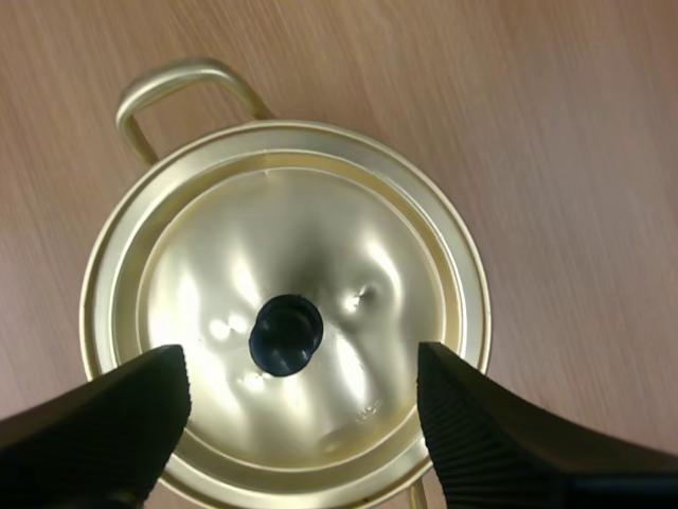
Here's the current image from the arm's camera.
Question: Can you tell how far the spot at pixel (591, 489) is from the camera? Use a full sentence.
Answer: In this image, the depth of the spot at pixel (591, 489) is roughly 4.7 centimeters.

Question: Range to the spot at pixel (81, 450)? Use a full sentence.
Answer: From the viewpoint of this photo, the spot at pixel (81, 450) is 7.5 centimeters away.

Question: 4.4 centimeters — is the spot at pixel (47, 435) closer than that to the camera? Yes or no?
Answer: No.

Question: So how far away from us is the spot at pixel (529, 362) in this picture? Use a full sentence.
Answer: In camera coordinates, the spot at pixel (529, 362) has a depth of 24.8 centimeters.

